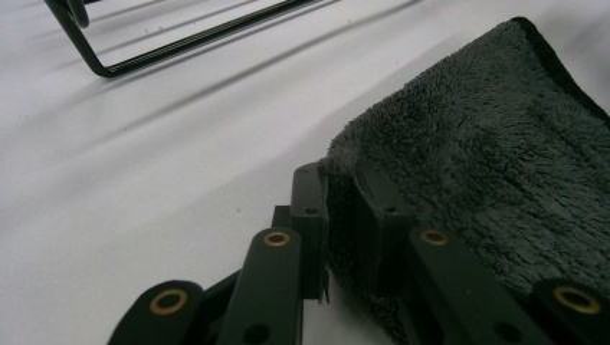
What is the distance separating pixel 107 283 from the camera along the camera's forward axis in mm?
95

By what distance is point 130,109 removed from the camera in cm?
12.1

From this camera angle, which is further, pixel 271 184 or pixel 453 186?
pixel 271 184

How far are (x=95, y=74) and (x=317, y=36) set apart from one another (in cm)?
9.9

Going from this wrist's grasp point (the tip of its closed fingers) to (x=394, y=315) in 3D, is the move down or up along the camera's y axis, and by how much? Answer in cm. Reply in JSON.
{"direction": "down", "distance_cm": 3.1}

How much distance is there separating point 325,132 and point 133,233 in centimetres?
8.1

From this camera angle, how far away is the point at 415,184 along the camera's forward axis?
94 mm

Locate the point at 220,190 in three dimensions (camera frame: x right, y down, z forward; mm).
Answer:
(-31, 6, 114)

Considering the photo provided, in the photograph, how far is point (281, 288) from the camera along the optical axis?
0.180 ft

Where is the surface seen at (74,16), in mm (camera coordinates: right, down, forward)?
(-69, -47, 93)

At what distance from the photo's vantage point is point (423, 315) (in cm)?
6.4

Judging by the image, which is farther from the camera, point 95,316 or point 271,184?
point 271,184

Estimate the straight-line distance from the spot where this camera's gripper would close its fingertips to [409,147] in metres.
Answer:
0.032

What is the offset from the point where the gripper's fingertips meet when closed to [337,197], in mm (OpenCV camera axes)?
(0, 0, -24)

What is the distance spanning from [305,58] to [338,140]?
0.234 ft

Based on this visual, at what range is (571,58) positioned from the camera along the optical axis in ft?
0.618

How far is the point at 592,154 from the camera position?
0.114 metres

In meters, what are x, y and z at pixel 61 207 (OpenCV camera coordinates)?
(-0.080, 0.012, 0.102)

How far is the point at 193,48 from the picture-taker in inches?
5.46

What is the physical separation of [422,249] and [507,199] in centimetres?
4.9

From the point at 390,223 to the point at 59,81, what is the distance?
0.134 metres

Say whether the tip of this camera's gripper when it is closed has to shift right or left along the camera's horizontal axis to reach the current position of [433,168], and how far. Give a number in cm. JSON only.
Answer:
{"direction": "right", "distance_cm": 3.0}

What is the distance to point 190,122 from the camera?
0.404 feet

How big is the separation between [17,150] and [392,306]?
0.132 meters
